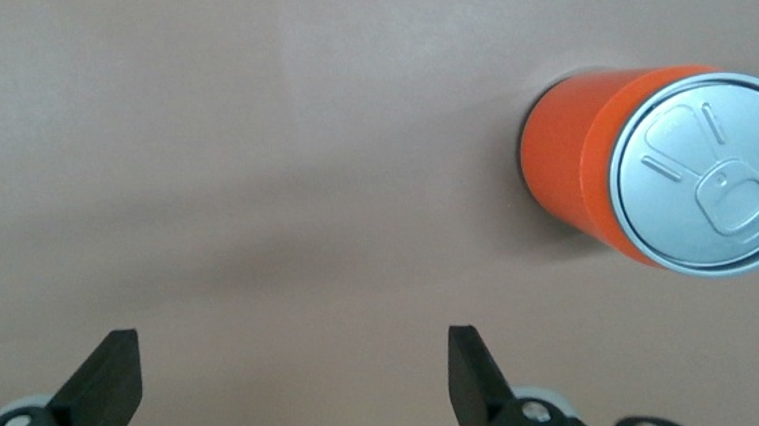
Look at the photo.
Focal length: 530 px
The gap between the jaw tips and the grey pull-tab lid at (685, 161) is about 40 cm.
